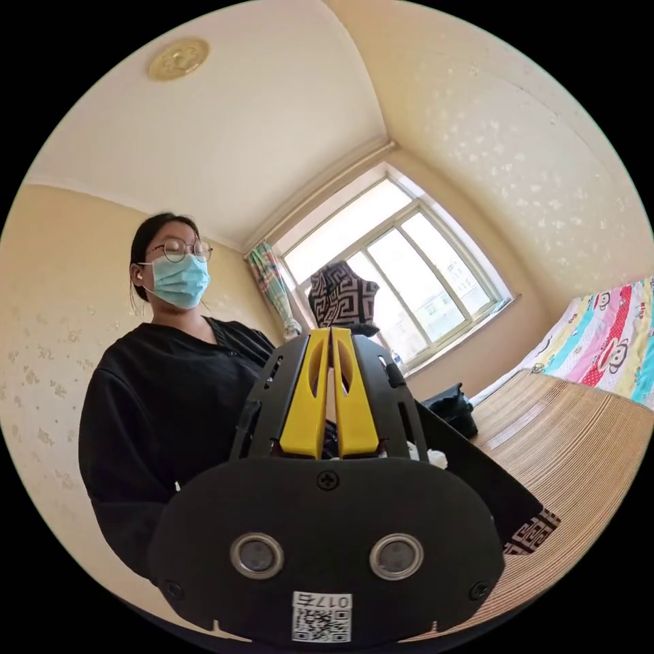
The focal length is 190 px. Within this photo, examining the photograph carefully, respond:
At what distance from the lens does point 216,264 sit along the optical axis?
180.5 cm

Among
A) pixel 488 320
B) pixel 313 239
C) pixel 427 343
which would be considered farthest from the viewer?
pixel 313 239

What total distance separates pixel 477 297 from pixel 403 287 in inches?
30.04

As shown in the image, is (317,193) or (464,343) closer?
(464,343)

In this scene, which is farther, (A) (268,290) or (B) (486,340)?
(A) (268,290)

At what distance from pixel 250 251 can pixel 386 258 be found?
1681mm

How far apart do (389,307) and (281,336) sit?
114.4 cm

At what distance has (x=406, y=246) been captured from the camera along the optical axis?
5.827 ft

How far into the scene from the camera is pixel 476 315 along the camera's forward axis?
145.5 cm

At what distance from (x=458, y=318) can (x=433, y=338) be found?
0.32m

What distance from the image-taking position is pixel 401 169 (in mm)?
1555

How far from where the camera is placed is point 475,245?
1.33 meters

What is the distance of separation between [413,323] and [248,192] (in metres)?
2.27

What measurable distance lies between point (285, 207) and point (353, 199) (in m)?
0.86

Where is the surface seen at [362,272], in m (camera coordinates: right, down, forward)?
(0.410, -0.640, 1.962)

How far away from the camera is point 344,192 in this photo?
1.87 meters

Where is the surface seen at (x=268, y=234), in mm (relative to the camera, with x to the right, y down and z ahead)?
(-705, -1212, 2136)

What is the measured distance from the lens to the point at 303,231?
2.21 m

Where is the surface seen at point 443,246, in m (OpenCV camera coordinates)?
(1.233, -0.874, 1.621)

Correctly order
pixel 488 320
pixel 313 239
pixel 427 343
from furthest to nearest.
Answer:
pixel 313 239 > pixel 427 343 > pixel 488 320

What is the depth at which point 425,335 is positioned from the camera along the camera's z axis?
1.66m

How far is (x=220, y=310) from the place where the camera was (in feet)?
5.12
